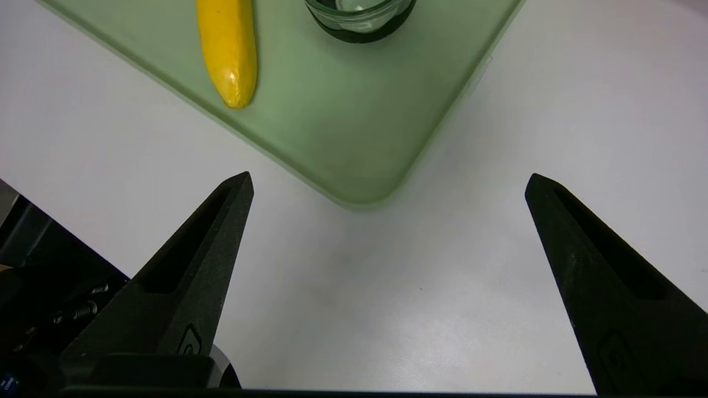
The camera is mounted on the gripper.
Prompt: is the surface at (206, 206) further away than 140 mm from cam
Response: no

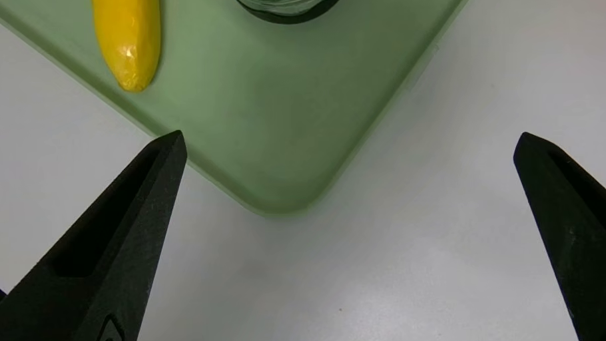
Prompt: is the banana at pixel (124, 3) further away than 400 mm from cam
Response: no

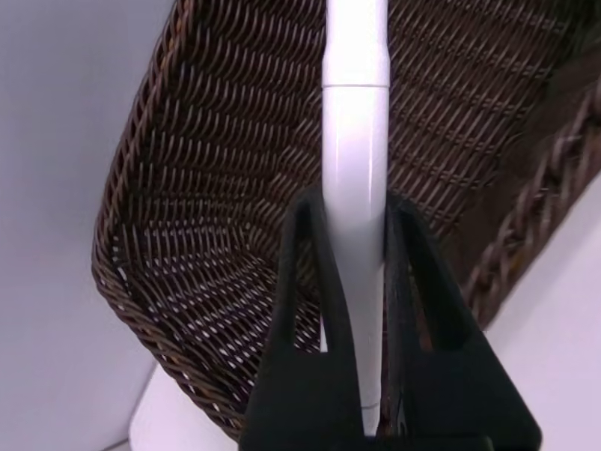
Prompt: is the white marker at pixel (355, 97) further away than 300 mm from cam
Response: no

